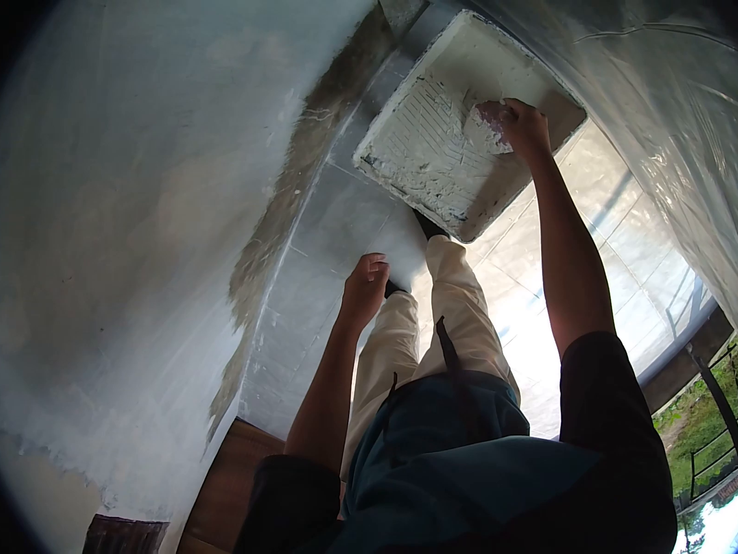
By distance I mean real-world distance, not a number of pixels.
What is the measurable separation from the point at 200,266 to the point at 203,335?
299mm

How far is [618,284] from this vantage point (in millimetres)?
931

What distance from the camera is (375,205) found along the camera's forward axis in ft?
3.38

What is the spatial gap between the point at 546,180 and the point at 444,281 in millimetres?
440

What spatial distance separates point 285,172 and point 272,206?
105 mm

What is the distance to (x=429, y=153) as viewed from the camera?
0.47 m

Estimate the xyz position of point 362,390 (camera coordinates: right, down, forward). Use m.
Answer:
(-0.021, 0.285, 0.677)

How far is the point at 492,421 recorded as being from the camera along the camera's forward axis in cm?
34.4

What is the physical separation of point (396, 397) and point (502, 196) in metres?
0.42

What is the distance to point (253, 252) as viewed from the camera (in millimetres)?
790

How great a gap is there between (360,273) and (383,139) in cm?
24.6

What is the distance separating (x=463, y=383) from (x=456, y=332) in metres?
0.14

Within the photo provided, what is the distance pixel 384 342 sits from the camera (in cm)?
80.8

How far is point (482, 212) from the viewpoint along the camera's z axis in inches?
19.61

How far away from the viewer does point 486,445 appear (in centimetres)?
21.9

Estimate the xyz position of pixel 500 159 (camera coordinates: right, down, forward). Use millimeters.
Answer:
(232, -214, 437)

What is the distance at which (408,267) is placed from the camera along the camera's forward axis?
44.28 inches

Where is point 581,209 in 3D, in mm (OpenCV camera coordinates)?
(817, -271, 848)
